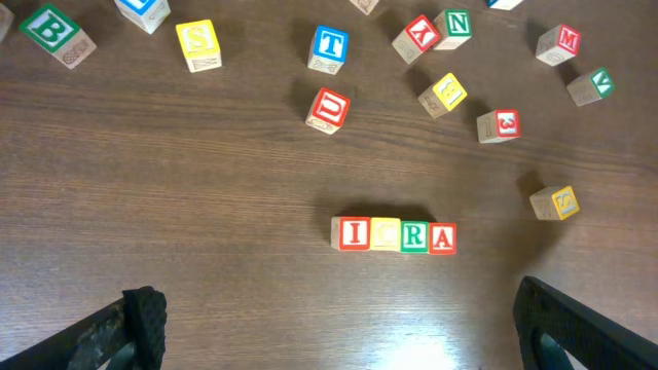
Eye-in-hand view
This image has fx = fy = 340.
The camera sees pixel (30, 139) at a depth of 27.5 cm.
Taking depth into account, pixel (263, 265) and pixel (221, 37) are 22.2 cm apart.
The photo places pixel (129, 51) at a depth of 29.9 cm.
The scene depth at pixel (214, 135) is 31.2 cm.
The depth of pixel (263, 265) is 31.5 cm.
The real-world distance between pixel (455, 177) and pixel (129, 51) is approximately 35.0 cm.
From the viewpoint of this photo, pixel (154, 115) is 30.1 cm away.
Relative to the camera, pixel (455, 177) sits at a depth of 37.4 cm.
